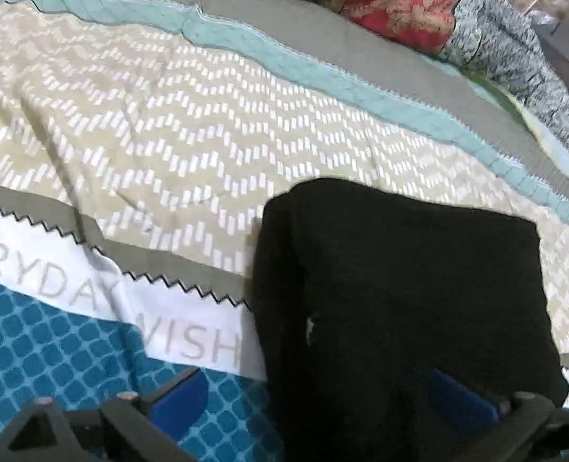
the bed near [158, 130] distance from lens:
26.4 cm
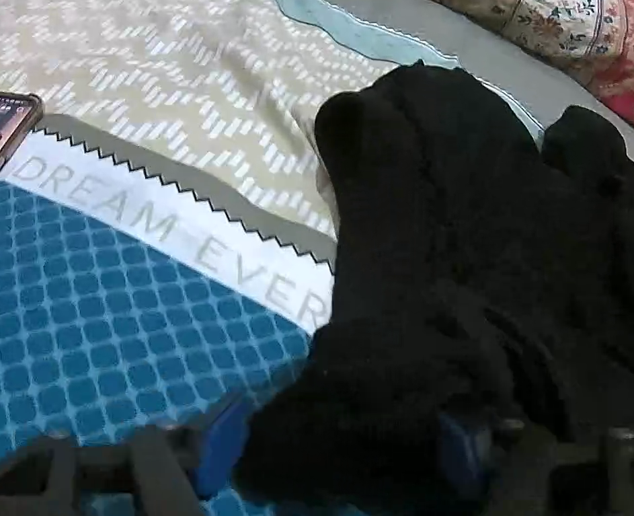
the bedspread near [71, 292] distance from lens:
18.3 cm
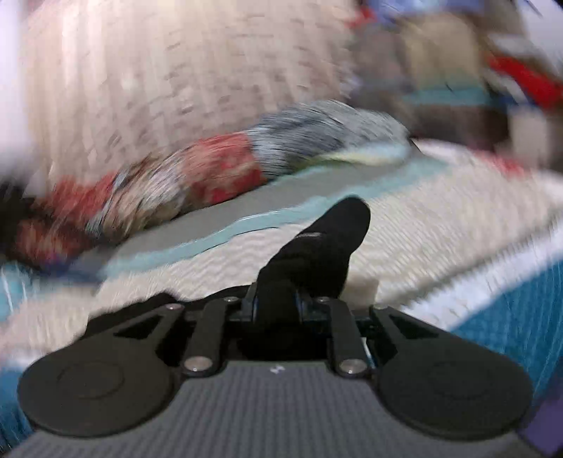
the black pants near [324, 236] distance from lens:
15.4 cm
